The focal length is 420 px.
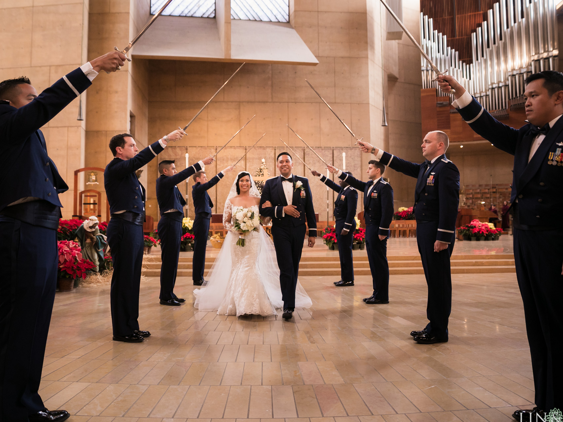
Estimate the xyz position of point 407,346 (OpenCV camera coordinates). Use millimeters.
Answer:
(1148, 1233, 3850)

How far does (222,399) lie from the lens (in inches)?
104

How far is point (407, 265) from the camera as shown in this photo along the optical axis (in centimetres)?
985

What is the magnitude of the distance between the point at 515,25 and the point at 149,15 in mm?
16273

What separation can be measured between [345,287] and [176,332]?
3.85 m

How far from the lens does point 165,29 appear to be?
17149 mm

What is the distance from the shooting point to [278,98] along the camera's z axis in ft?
61.9

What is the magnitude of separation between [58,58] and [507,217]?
20.1 meters

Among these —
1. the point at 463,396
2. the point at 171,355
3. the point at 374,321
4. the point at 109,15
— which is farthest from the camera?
the point at 109,15

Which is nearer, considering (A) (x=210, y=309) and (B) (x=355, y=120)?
(A) (x=210, y=309)

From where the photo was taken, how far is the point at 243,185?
18.5ft

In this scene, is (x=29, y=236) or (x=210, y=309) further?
(x=210, y=309)

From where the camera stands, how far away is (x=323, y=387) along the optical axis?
2.85m

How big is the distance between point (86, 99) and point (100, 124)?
962 millimetres

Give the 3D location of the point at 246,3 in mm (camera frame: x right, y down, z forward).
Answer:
(-1544, -9243, 18742)

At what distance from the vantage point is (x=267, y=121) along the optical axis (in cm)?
1878

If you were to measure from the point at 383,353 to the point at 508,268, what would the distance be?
745cm

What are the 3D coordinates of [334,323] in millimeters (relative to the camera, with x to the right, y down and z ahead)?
(598, 1273, 4793)

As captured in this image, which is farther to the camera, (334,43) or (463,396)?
(334,43)

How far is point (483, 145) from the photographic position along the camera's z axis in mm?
20245

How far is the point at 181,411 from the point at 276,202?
10.0 ft

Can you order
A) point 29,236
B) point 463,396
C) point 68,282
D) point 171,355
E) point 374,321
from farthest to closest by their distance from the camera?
point 68,282
point 374,321
point 171,355
point 463,396
point 29,236

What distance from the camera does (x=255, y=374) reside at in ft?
10.2
